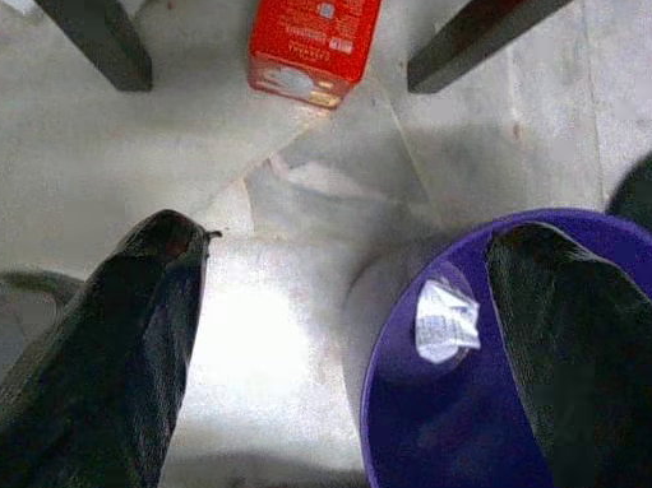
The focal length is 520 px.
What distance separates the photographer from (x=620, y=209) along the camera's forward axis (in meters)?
0.65

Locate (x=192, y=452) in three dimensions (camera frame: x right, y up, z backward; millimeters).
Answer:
(-151, -234, -591)

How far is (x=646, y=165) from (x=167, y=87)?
22.83 inches

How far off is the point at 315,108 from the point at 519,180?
0.26m

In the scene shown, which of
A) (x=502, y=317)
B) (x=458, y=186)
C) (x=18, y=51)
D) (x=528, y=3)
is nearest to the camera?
(x=502, y=317)

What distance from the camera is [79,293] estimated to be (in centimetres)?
7.0

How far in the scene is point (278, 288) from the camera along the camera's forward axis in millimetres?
602

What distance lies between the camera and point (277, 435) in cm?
60.7

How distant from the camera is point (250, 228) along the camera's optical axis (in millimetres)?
592

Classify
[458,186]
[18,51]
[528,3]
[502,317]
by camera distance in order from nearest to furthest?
[502,317] → [528,3] → [18,51] → [458,186]

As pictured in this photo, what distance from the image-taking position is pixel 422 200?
24.53 inches

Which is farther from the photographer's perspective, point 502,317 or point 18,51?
point 18,51

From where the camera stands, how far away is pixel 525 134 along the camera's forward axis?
63.5 cm

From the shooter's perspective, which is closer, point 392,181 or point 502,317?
point 502,317

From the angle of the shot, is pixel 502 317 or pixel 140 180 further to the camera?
pixel 140 180

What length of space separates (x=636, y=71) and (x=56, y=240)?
71.6 cm

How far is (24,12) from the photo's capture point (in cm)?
52.1

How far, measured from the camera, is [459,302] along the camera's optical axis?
592mm

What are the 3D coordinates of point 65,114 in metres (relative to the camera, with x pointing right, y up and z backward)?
(-0.280, 0.140, -0.544)

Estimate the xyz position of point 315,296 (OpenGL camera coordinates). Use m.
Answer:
(-0.013, -0.061, -0.610)

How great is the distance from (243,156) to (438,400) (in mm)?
360

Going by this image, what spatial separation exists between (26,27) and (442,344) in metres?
0.56

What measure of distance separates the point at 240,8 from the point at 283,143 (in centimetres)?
15.6
